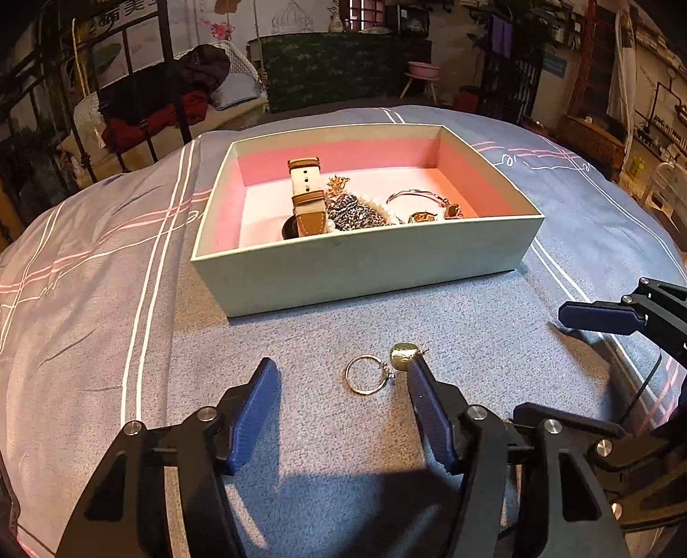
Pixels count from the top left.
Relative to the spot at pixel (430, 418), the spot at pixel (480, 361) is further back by 47 mm.
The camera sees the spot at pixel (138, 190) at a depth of 278 mm.
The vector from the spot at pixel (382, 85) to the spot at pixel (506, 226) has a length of 2898 mm.
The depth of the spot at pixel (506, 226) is 133 mm.
